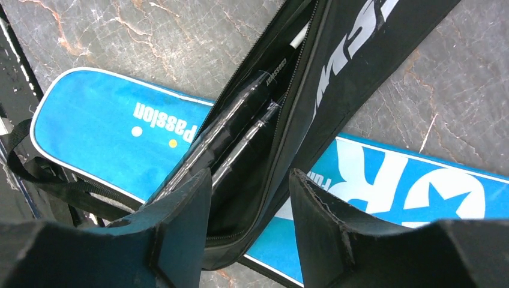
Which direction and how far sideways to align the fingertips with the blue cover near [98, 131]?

15.5 centimeters left

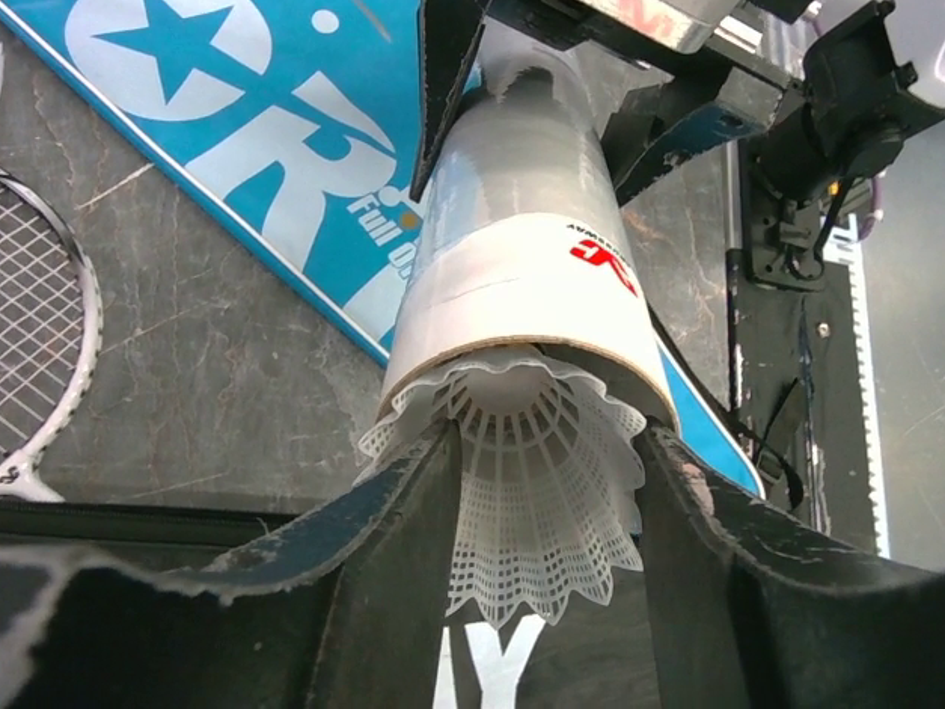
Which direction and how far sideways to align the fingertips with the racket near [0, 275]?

27.1 centimeters left

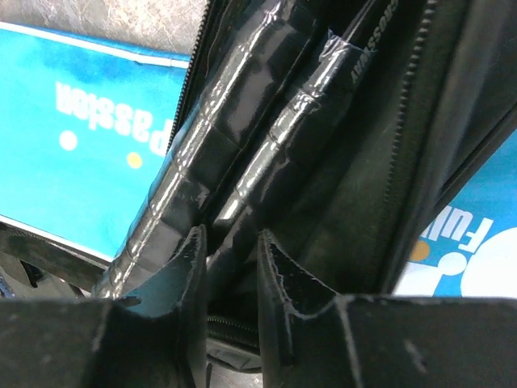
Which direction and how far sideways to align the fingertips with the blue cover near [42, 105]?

10.0 centimeters left

